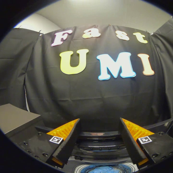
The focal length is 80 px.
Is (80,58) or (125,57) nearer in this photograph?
(125,57)

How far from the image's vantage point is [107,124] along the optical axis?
668mm

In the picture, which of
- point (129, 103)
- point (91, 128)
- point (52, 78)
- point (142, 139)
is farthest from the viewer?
point (52, 78)

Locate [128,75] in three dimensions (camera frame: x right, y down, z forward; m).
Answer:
(0.380, -0.118, 0.640)

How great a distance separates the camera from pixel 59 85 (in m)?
0.78

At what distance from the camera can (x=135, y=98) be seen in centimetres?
62.1

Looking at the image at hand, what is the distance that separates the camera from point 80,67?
762 millimetres

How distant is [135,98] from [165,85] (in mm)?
356

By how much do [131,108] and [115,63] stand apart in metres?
0.53

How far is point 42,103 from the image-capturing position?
76.7cm

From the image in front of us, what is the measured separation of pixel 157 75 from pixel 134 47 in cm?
45.2

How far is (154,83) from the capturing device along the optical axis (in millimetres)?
590

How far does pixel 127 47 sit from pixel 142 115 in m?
0.86

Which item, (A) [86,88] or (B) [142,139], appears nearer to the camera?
(B) [142,139]

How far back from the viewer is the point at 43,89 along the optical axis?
0.78 meters

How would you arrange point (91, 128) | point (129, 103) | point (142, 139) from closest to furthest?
point (142, 139) < point (129, 103) < point (91, 128)

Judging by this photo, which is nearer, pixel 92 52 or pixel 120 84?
pixel 120 84

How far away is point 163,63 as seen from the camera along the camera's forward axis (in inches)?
20.07

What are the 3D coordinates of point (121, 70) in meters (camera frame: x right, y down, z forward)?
(0.314, -0.177, 0.662)

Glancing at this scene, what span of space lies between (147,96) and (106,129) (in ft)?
1.88

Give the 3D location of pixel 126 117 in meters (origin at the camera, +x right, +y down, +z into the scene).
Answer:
(0.369, 0.342, 0.628)

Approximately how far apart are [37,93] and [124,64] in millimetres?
975

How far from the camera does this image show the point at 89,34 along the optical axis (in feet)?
2.58
